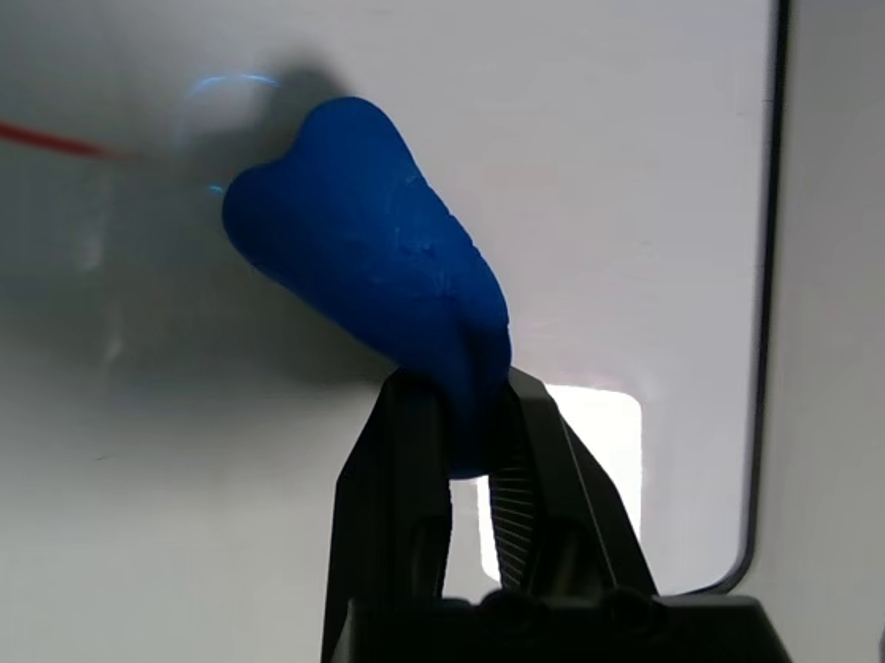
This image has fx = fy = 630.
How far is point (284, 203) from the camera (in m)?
0.11
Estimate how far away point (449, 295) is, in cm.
11.9
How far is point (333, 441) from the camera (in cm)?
16.9
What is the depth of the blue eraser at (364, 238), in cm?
11.9
